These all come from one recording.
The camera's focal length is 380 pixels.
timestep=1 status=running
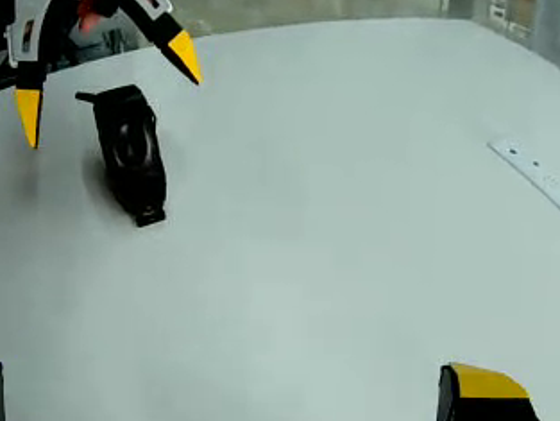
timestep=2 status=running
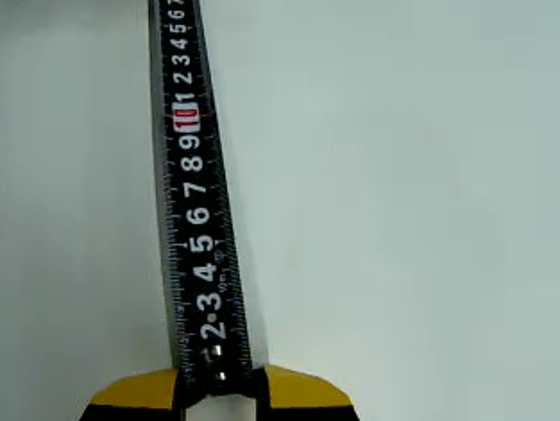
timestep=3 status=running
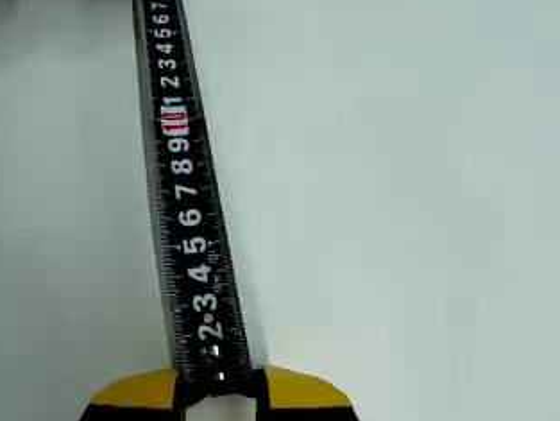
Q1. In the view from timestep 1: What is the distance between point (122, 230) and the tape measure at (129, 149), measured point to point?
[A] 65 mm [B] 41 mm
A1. [A] 65 mm

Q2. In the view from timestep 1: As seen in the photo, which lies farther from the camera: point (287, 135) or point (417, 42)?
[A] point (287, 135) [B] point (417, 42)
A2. [B] point (417, 42)

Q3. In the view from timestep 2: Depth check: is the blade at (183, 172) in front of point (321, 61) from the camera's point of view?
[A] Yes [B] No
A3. [A] Yes

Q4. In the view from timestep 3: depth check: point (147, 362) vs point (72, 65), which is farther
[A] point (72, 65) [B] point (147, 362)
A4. [A] point (72, 65)

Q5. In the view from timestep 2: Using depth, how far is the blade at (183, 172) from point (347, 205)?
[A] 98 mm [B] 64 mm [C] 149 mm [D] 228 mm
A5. [B] 64 mm

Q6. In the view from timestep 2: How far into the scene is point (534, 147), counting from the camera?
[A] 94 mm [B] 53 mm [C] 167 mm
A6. [C] 167 mm

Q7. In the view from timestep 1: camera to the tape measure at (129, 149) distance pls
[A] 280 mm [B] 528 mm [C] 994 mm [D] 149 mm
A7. [A] 280 mm

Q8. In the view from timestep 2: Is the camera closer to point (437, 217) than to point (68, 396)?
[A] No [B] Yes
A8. [A] No

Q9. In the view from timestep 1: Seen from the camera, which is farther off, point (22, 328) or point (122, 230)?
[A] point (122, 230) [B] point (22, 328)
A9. [A] point (122, 230)

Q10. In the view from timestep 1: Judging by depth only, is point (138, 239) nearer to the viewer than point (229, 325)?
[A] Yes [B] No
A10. [B] No

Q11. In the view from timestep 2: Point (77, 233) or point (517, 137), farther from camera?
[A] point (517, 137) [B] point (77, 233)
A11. [A] point (517, 137)

